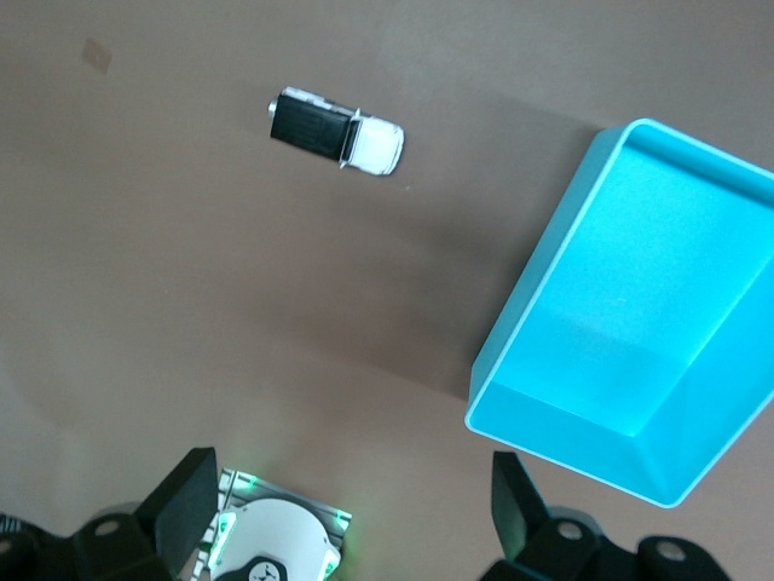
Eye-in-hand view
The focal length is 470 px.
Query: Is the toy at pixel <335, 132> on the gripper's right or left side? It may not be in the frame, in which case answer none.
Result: left
